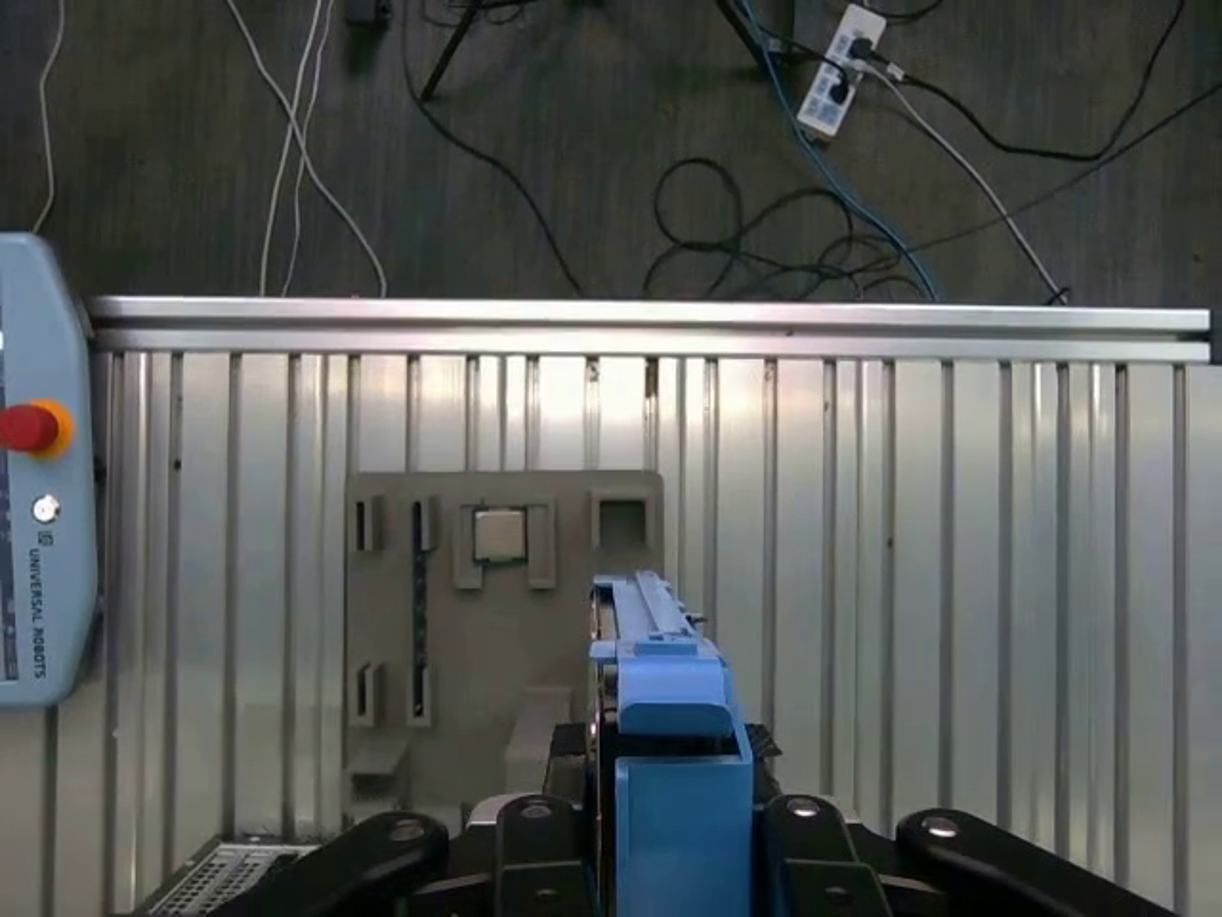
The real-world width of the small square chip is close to 0.033 metres.
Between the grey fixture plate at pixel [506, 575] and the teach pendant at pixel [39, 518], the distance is 0.291 metres.
